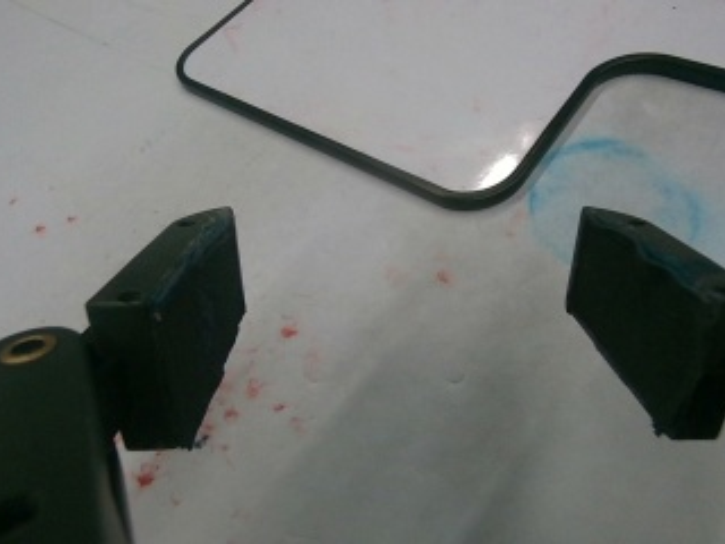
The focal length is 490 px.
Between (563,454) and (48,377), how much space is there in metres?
0.100

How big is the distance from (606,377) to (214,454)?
0.099 metres

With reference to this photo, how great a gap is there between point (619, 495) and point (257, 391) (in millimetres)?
90

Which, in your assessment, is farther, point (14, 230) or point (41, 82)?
point (41, 82)

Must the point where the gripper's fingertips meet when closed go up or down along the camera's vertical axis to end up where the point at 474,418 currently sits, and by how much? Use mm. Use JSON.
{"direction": "down", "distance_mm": 40}

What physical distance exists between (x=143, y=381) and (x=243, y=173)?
111mm

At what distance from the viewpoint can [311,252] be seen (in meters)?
0.152

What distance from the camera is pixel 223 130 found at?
190mm

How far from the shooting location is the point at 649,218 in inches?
5.25

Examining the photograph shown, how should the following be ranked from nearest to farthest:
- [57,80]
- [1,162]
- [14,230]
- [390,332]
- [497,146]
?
[390,332]
[497,146]
[14,230]
[1,162]
[57,80]

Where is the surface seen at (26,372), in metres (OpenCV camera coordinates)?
(-0.047, 0.014, 0.069)

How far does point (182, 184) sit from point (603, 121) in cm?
14.5

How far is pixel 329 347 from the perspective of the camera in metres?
0.134

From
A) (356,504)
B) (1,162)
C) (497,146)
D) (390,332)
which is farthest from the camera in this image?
(1,162)

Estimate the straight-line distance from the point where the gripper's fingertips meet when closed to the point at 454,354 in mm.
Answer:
35

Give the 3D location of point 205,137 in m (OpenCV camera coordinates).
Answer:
(-0.060, -0.052, 0.190)

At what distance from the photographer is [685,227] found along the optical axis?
0.130 metres

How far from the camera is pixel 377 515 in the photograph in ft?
0.363

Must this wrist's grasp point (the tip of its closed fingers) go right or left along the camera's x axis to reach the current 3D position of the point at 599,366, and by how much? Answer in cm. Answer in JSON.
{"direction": "right", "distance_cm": 4.9}

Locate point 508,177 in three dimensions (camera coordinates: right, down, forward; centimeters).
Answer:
(4.4, -2.8, 14.7)

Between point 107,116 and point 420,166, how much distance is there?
141 millimetres

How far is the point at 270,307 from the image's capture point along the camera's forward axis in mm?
145

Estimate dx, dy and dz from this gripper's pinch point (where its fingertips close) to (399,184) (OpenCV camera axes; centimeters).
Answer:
(0.3, -2.3, 4.9)

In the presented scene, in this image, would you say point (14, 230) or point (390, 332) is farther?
point (14, 230)

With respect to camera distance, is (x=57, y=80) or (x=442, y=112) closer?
(x=442, y=112)

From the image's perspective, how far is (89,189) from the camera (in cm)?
18.9

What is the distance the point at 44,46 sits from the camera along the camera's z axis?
0.255 metres
